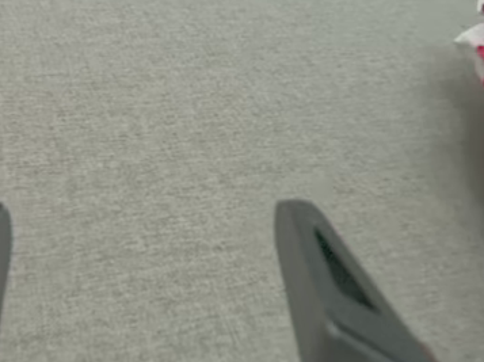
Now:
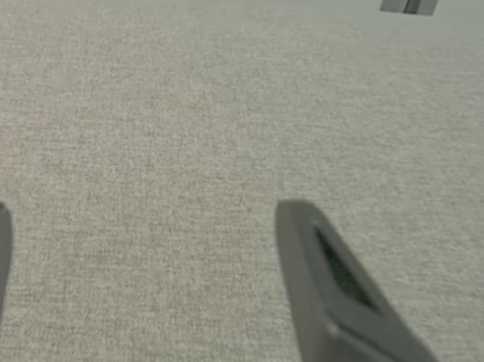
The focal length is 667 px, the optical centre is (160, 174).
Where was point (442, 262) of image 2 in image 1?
[188, 207]
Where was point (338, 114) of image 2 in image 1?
[82, 51]
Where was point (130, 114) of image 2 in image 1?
out of view
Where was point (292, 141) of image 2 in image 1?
[23, 91]
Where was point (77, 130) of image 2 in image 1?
out of view
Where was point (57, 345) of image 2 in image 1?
out of view
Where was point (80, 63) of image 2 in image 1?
out of view
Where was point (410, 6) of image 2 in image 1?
out of view
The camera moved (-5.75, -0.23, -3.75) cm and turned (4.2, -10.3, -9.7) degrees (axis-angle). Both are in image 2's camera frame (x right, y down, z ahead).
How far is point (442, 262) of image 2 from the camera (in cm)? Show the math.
Same point in image 1: (188, 207)
Lens distortion: small
Corrected for the turn = (188, 207) rotated by (-4.2, 10.3, 9.7) degrees = (300, 272)
Shift in x = 300 − 442 = -142 px
Pixels from centre = 300 − 160 = 140 px
Depth = (focal length × move right − pixels from centre × move ahead) / shift = (667 × (-5.75) − 140 × (-3.75)) / (-142) = (-3835.25 − (-525)) / (-142) = -3310.25 / (-142) = 23.3 cm
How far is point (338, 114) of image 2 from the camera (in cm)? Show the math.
Same point in image 1: (82, 51)
Lens distortion: small
Corrected for the turn = (82, 51) rotated by (-4.2, 10.3, 9.7) degrees = (219, 100)
Shift in x = 219 − 338 = -119 px
Pixels from centre = 219 − 160 = 59 px
Depth = (focal length × move right − pixels from centre × move ahead) / shift = (667 × (-5.75) − 59 × (-3.75)) / (-119) = (-3835.25 − (-221.25)) / (-119) = -3614 / (-119) = 30.4 cm
